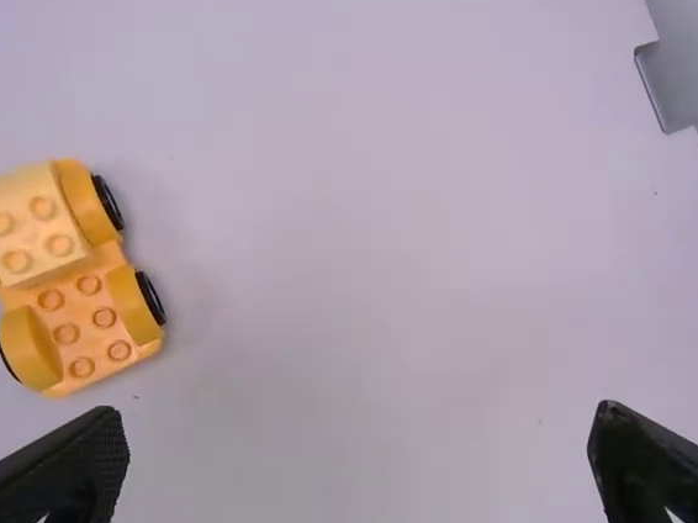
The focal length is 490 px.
Seen from the wrist camera, if the arm fetches the rounded yellow block at pixel (x=26, y=344) and brings it back to the gripper's starting point, is the trip out a move to the left?
(a) no (b) yes
(b)
If an object at the centre and the yellow car at pixel (x=40, y=227) were listed from left to right, would the yellow car at pixel (x=40, y=227) be listed before or after the centre object?
(a) after (b) before
(b)
